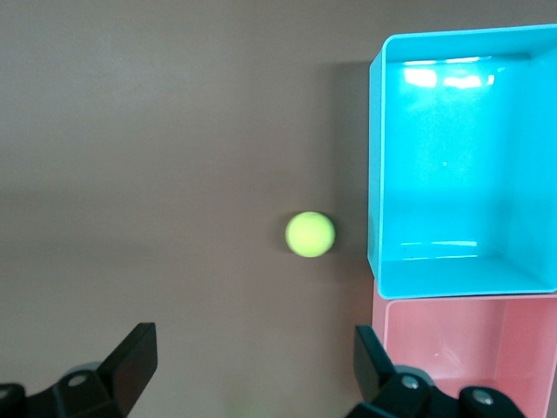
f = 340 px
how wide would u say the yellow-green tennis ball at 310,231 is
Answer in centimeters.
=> 7.1cm.
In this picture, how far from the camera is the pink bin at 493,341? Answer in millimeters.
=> 558mm.
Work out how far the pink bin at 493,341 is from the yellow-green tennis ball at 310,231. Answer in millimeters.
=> 376mm.
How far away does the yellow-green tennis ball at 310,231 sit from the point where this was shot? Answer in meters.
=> 0.481m.
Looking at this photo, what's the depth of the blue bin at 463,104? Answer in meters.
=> 0.476m.
